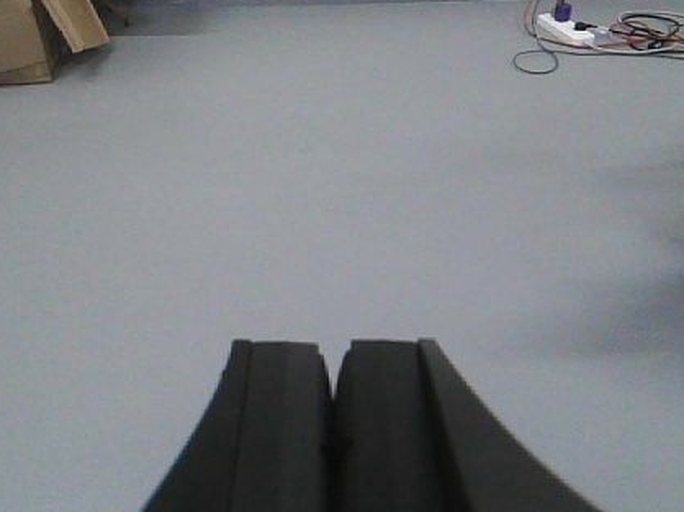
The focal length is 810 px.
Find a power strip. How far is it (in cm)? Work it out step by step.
Pixel: (550, 30)
Edges: (535, 23), (592, 38)
Apparent size = √((592 − 535)² + (38 − 23)²) = 59 px
True size ≈ 18.6 cm
Distance from the camera = focal length × true size / apparent size = 810 × 18.6 / 59 = 255.4 cm
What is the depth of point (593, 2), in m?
2.835
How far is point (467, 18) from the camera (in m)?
2.703
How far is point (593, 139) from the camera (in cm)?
204.0
